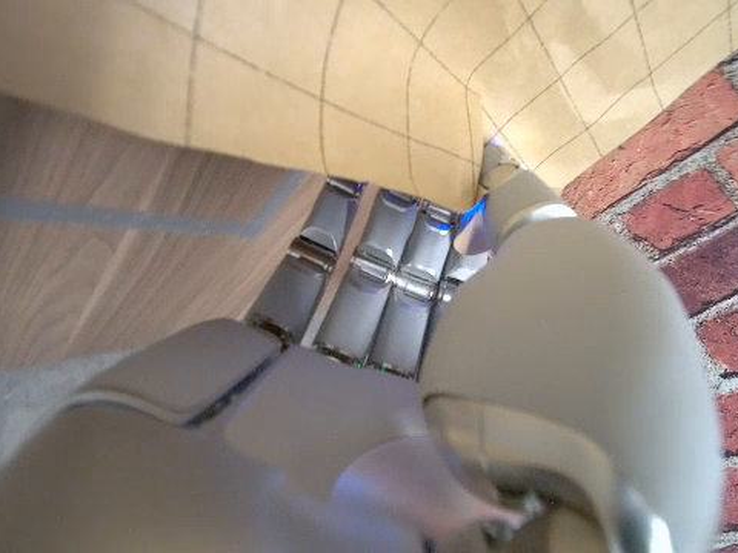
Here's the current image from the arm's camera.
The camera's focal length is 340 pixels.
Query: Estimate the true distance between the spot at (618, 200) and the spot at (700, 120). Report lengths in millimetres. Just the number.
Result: 97
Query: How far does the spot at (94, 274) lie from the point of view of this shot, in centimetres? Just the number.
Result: 35.9
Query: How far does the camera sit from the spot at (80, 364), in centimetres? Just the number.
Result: 39.2
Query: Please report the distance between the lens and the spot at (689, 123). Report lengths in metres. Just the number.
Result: 0.310
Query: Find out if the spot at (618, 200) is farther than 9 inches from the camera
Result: Yes.
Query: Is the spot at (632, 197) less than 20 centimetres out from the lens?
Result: No.
